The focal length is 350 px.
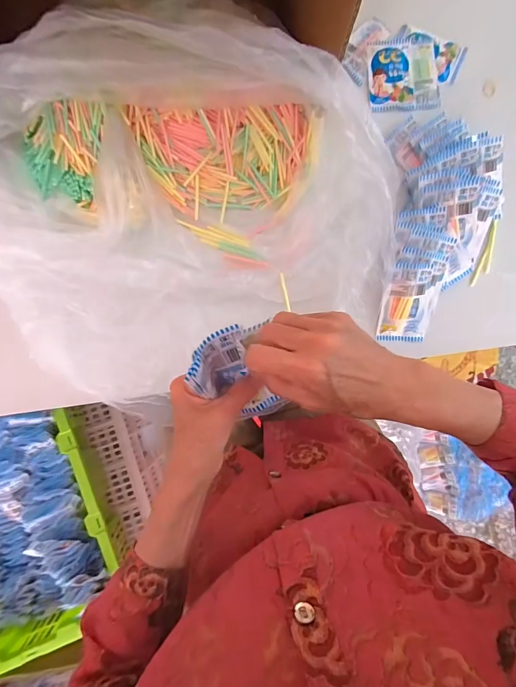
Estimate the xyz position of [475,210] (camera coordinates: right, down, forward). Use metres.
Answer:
(0.283, -0.173, 0.450)

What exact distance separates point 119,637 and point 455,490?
0.95 metres

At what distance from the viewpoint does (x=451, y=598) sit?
0.23 metres

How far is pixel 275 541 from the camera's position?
0.29 metres

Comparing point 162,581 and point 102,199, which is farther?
point 102,199

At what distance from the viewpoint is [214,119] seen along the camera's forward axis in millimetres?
456

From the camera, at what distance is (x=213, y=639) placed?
0.24 metres

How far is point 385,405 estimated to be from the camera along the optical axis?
25.5 centimetres

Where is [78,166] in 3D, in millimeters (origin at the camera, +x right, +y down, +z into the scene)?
(-219, -216, 420)

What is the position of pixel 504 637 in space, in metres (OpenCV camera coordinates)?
(0.141, 0.169, 0.198)

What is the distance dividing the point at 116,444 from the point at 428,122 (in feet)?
2.71

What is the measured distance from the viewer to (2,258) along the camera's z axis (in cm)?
36.7

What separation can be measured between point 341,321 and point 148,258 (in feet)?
0.85

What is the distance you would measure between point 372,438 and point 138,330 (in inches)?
14.21

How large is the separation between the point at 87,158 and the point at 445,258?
469 mm

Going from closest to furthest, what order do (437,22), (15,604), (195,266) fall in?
(195,266), (15,604), (437,22)

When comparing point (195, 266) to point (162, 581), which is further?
point (195, 266)

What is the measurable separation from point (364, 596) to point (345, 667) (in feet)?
0.15

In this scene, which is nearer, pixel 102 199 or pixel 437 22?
pixel 102 199

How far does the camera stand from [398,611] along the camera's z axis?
0.23 metres

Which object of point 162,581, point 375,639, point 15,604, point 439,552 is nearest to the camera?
point 375,639

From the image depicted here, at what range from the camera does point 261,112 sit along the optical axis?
46.0cm

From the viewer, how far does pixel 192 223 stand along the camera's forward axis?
468 millimetres
